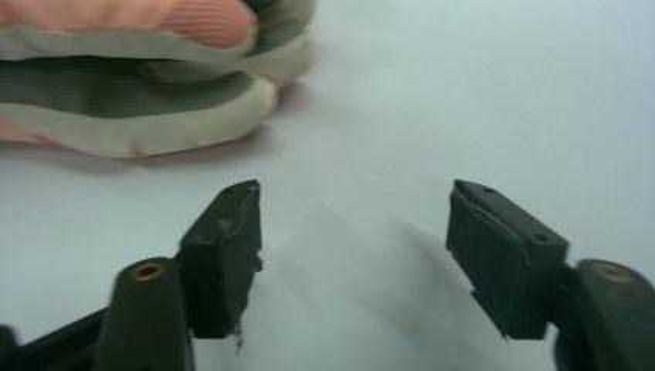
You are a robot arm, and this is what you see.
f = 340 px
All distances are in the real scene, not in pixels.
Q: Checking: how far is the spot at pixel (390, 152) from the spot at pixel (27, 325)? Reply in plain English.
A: I get 0.142 m.
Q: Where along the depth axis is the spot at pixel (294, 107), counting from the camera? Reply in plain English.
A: It's roughly 0.159 m from the lens.
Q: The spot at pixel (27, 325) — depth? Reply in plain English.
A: 0.107 m, roughly.
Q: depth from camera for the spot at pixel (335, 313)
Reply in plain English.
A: Close to 0.112 m.
